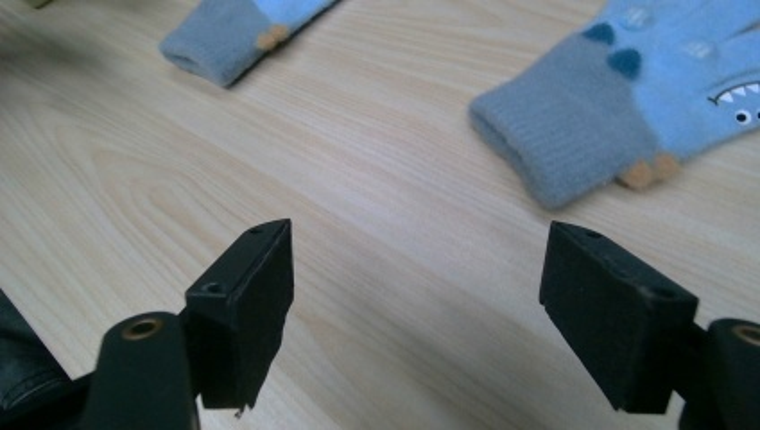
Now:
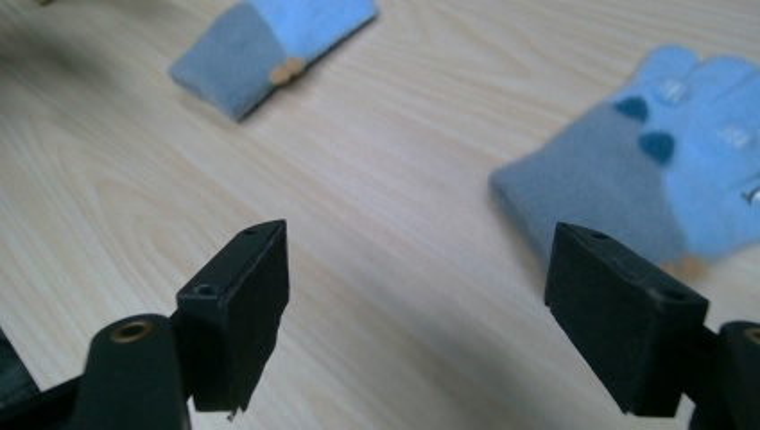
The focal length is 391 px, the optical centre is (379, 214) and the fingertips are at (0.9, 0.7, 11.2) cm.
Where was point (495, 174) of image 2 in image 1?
[474, 102]
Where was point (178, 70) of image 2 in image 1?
[167, 43]
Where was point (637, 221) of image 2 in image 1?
[610, 127]
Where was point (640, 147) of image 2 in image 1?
[609, 66]
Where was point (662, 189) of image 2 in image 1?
[632, 99]
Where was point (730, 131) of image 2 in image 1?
[693, 45]
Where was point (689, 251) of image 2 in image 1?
[662, 149]
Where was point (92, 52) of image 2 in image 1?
[85, 44]
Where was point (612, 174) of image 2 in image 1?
[584, 91]
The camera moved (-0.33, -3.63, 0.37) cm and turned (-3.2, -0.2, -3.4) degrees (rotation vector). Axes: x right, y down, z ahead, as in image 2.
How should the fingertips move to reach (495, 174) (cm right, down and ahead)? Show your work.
Same point in image 1: (474, 102)
Lens distortion: small
With the camera's turn undone = (474, 102) rotated by (3.2, 0.2, 3.4) degrees = (484, 84)
Disparity in y = 84 - 174 = -90 px
Pixels from centre = 84 - 214 = -130 px
Depth = (focal length × move down - pixels from centre × move ahead) / disparity = (391 × (-3.63) - (-130) × 0.37) / (-90) = (-1419.33 - (-48.1)) / (-90) = -1371.23 / (-90) = 15.2 cm
Right of the camera = (x - centre x) × depth / focal length = (495 - 379) × 15.2 / 391 = 4.5 cm
Down from the camera = (y - centre y) × depth / focal length = (174 - 214) × 15.2 / 391 = -1.6 cm
From the fingertips = (right, down, depth) - fingertips = (4.5, -1.6, 15.2) - (0.9, 0.7, 11.2) = (3.6, -2.3, 4.0) cm
Between the fingers? no
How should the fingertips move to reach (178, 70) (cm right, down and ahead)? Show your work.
Same point in image 1: (167, 43)
Lens distortion: small
With the camera's turn undone = (167, 43) rotated by (3.2, 0.2, 3.4) degrees = (174, 4)
Disparity in y = 4 - 70 = -66 px
Pixels from centre = 4 - 214 = -210 px
Depth = (focal length × move down - pixels from centre × move ahead) / disparity = (391 × (-3.63) - (-210) × 0.37) / (-66) = (-1419.33 - (-77.7)) / (-66) = -1341.63 / (-66) = 20.3 cm
Right of the camera = (x - centre x) × depth / focal length = (178 - 379) × 20.3 / 391 = -10.4 cm
Down from the camera = (y - centre y) × depth / focal length = (70 - 214) × 20.3 / 391 = -7.5 cm
From the fingertips = (right, down, depth) - fingertips = (-10.4, -7.5, 20.3) - (0.9, 0.7, 11.2) = (-11.3, -8.2, 9.1) cm
Between the fingers? no
